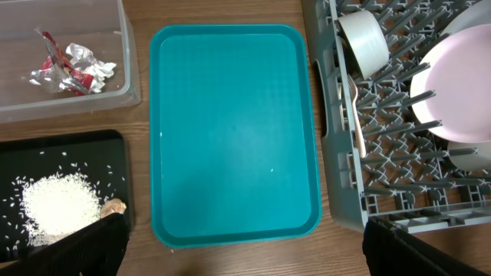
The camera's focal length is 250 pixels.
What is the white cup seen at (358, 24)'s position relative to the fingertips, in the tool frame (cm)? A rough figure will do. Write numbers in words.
right eighteen centimetres, up six centimetres, forward thirty-six centimetres
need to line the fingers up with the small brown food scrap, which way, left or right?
left
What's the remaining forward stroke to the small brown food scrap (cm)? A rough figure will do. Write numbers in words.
twenty-five centimetres
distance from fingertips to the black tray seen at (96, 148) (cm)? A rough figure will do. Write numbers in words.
forty-four centimetres
